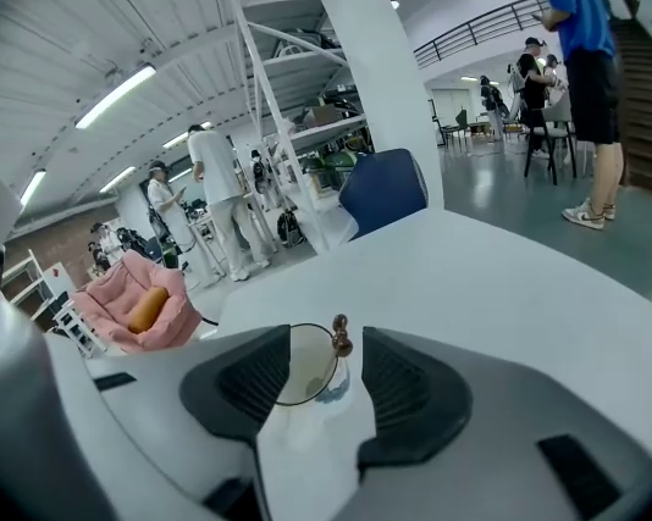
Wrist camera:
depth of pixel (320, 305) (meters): 0.34
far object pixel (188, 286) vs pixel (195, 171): pixel (188, 286)
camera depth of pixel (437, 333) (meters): 0.22
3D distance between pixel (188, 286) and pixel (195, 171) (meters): 1.79
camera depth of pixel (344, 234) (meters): 1.09
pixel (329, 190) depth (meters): 1.32
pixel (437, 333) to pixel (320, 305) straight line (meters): 0.20
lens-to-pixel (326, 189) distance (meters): 1.35
